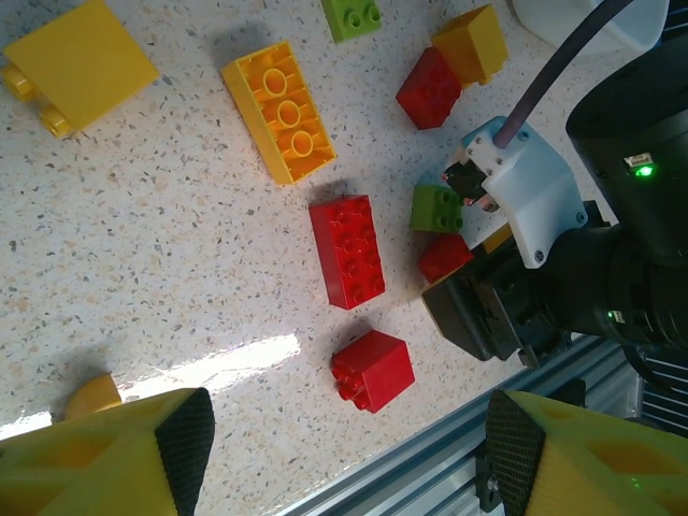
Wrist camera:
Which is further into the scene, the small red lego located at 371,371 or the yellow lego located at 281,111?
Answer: the small red lego
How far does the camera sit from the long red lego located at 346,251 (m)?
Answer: about 0.241 metres
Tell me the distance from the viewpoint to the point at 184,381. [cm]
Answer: about 21.6 centimetres
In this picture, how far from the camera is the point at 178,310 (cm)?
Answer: about 21.0 centimetres
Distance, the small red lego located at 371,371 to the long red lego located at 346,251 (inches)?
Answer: about 2.9 inches
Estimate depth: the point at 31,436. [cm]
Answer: about 6.7 centimetres
